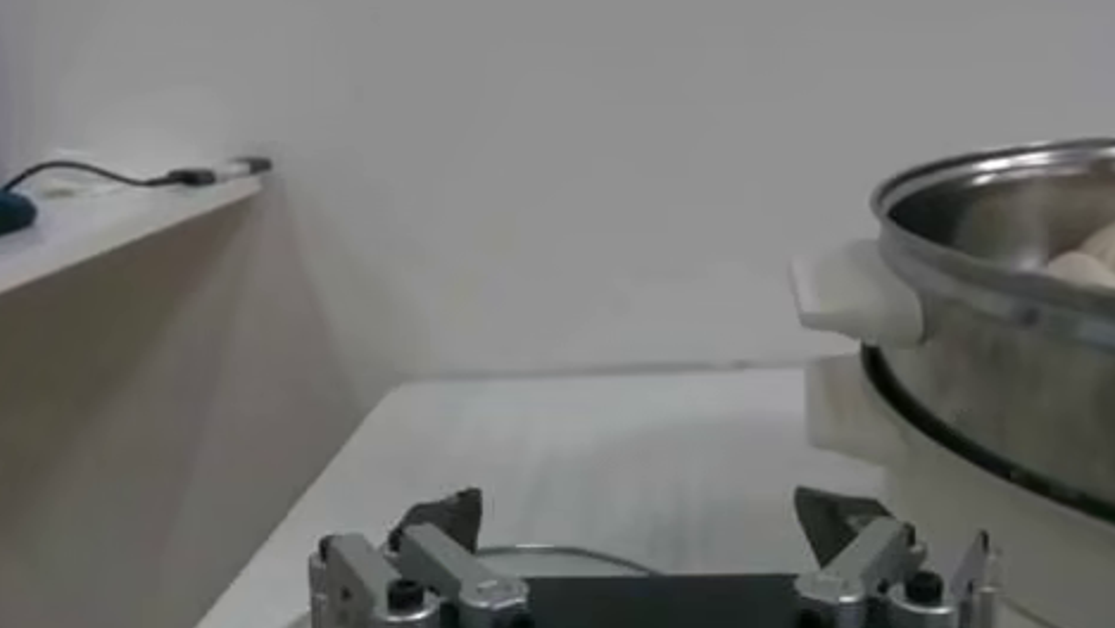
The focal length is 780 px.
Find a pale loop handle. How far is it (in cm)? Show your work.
Position in the image: (854, 298)
Endpoints: (795, 293), (916, 293)
Size in the image = 916 - 795 = 121 px
Real size ≈ 4.7 cm
Distance = focal length * real size / size in the image = 780 * 4.7 / 121 = 30.3 cm
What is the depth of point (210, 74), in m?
0.675
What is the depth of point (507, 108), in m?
0.656
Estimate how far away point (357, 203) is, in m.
0.701
